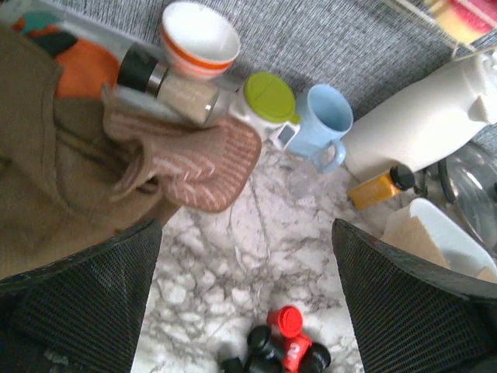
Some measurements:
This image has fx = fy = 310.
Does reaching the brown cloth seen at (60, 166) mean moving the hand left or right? The answer is left.
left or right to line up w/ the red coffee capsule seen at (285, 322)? Right.
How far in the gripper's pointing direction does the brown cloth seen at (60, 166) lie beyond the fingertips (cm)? 12.2 cm more.
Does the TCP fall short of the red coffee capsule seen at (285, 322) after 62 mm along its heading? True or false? False.
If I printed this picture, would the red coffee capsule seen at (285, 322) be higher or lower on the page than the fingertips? The red coffee capsule seen at (285, 322) is lower in the picture.
